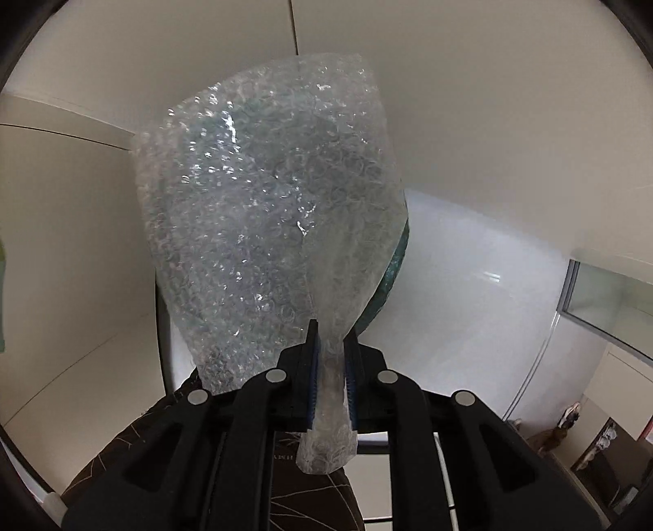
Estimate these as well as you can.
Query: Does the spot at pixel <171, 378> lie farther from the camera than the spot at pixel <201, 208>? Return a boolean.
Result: True
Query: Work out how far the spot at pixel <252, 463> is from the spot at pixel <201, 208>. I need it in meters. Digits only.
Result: 0.145
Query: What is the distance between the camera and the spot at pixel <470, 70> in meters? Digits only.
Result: 0.104
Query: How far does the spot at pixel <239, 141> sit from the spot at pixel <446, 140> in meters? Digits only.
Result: 0.183
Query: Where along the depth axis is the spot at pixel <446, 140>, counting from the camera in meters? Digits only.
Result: 0.200
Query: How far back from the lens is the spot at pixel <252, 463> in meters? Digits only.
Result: 0.041
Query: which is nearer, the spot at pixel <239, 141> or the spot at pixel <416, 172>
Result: spot at pixel <239, 141>
